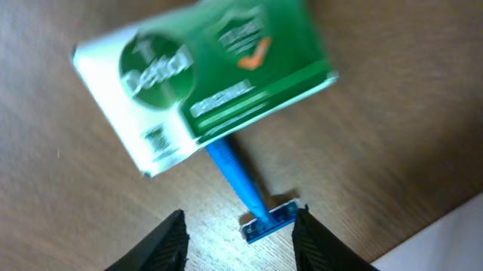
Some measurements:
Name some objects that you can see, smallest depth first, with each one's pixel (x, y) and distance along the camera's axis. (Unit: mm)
1. green and white box: [171, 85]; 88 mm
2. blue disposable razor: [266, 222]; 149 mm

